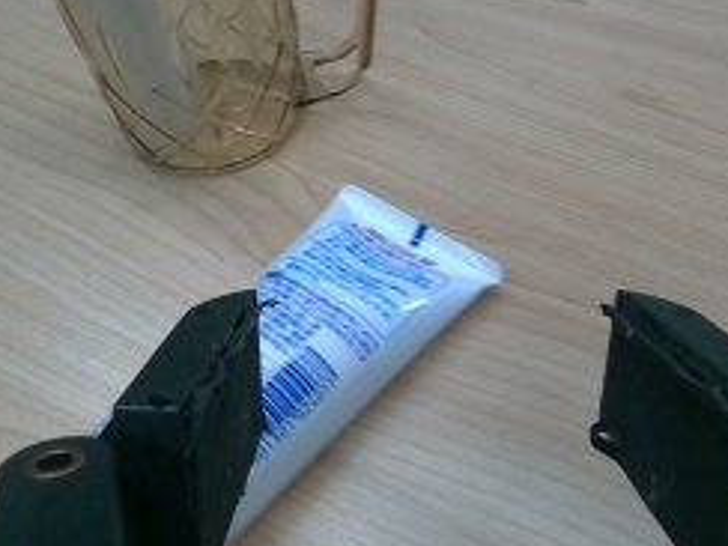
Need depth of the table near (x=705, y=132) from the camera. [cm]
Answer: 23.7
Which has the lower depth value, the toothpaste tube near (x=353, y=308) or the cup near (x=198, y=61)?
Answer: toothpaste tube
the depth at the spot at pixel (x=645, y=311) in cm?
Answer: 9.1
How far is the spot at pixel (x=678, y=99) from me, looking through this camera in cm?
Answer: 24.9
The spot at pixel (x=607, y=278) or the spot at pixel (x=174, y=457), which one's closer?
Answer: spot at pixel (x=174, y=457)
